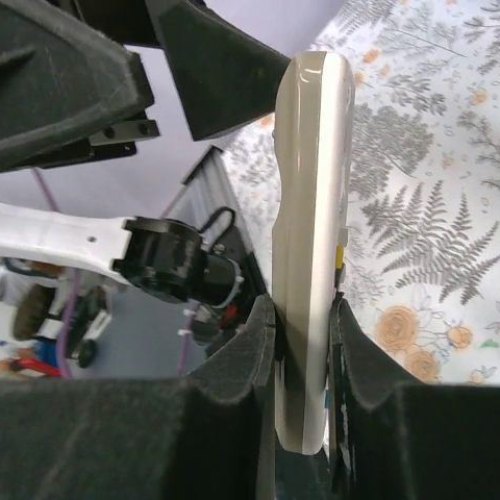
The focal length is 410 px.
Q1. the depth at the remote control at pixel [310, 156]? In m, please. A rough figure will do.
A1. about 0.11 metres

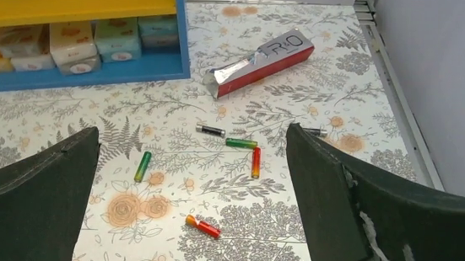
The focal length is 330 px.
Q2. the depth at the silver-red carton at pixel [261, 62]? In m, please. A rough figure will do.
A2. about 0.52 metres

